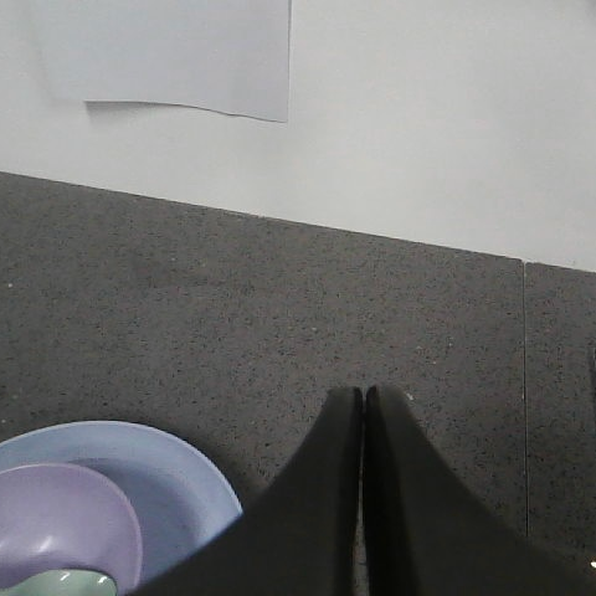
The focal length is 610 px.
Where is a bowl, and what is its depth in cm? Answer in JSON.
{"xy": [47, 515], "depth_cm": 37.0}
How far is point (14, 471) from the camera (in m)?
0.352
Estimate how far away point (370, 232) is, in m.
0.616
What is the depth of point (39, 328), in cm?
49.9
